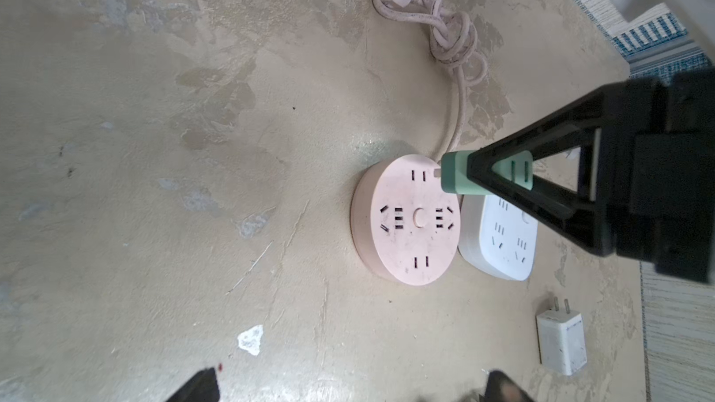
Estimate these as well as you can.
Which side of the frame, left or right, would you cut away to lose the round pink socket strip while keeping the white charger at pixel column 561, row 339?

left

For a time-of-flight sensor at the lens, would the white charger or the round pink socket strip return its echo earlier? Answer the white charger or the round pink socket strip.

the round pink socket strip

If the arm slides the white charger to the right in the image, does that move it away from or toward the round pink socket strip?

away from

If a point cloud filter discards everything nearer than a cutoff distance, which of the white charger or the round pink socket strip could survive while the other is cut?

the white charger

